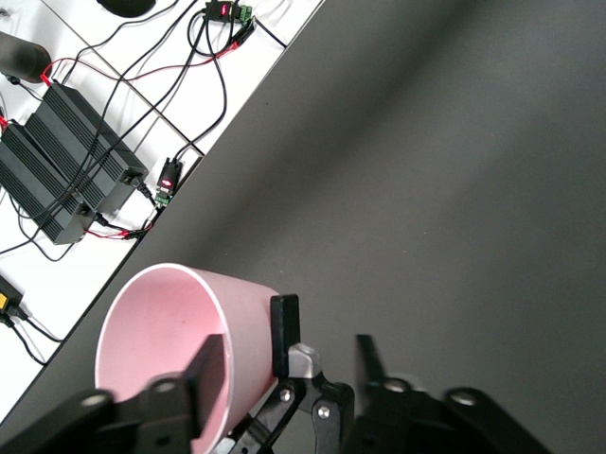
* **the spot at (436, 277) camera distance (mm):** 569
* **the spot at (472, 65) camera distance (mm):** 539
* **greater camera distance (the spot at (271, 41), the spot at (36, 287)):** spot at (36, 287)
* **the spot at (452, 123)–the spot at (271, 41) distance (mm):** 335
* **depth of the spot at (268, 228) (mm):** 642
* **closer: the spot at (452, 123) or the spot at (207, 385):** spot at (207, 385)
